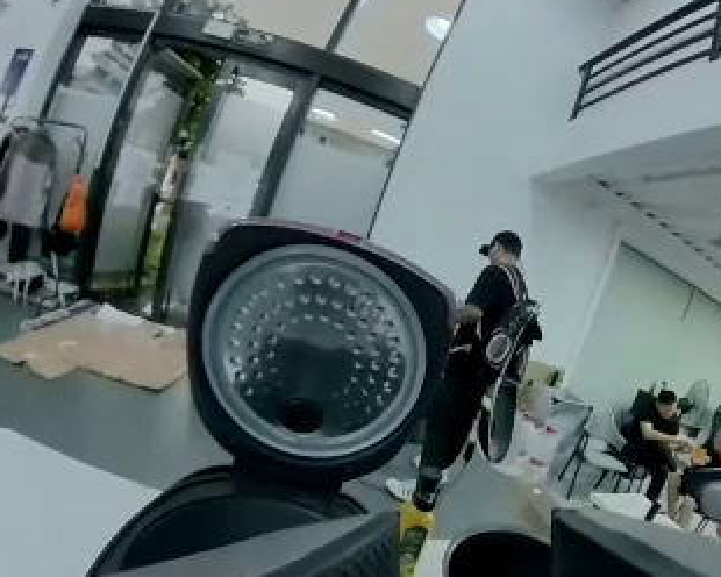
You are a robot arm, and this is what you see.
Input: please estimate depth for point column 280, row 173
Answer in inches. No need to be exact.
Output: 123 in
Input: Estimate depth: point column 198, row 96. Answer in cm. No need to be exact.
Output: 305 cm
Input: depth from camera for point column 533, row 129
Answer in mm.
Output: 2808 mm
